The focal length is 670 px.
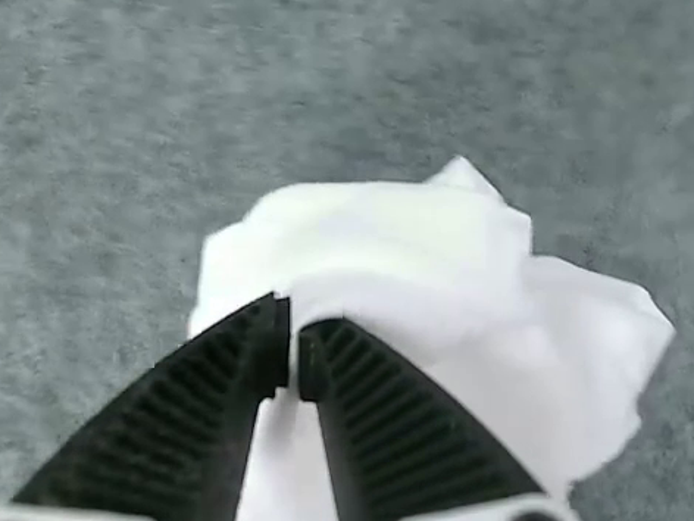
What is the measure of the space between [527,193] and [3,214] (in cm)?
17.7

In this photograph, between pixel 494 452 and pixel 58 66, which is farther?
pixel 58 66

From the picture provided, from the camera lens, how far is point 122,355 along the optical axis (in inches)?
8.81

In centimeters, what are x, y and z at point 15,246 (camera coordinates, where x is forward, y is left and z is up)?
(21.6, 10.8, 0.5)

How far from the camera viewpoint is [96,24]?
0.703 feet

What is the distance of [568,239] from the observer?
239 mm

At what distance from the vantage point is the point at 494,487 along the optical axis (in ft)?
0.288

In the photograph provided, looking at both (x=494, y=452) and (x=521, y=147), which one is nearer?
(x=494, y=452)

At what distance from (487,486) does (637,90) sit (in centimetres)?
19.6

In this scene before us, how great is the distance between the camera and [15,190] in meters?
0.215

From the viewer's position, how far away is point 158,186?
0.221 metres

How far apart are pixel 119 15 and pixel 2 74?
42 millimetres

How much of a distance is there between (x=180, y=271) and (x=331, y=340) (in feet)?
0.367

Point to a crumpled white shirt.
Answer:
(433, 270)

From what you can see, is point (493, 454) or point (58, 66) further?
point (58, 66)

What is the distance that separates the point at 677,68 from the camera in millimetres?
240

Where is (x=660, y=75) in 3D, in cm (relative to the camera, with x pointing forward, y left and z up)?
(24.0, -11.3, 6.6)

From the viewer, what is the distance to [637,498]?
25.2 centimetres
